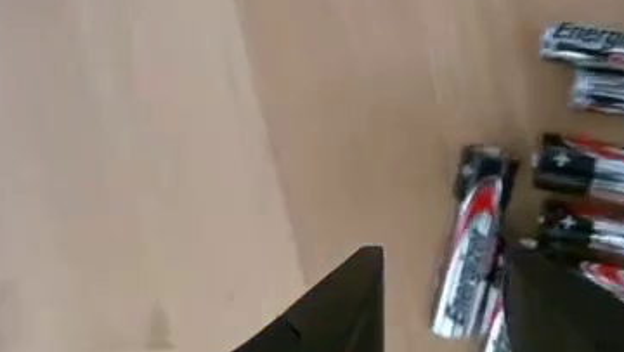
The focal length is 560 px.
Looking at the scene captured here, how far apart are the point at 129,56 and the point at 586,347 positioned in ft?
0.45

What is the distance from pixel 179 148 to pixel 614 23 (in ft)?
0.39

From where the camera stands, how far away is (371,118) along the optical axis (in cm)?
14.5

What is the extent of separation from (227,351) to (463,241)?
8.1 cm

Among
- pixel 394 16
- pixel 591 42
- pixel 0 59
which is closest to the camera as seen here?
pixel 591 42

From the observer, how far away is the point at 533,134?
134 millimetres

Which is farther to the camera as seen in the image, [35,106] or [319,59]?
[35,106]

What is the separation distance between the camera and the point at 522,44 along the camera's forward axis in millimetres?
130

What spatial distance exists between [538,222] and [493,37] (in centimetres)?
4.8

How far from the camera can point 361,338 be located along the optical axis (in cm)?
7.3

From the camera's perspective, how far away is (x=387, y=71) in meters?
0.14

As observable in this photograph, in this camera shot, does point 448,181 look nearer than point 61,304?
Yes

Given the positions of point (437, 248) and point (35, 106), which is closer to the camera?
point (437, 248)

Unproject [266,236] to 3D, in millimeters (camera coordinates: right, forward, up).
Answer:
(-12, 162, -17)

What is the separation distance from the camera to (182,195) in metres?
0.17

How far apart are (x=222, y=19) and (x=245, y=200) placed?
0.05 m

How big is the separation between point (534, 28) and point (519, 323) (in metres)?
0.07

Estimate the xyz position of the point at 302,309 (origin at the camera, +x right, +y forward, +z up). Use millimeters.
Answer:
(-1, 76, -18)

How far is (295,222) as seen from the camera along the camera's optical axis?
6.23 inches

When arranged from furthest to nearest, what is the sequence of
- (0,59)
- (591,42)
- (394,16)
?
(0,59) > (394,16) > (591,42)

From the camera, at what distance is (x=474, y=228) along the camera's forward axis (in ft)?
0.44

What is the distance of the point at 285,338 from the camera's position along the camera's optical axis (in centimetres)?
6.8

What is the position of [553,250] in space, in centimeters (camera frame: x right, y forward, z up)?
(5.9, 13.0, -1.8)
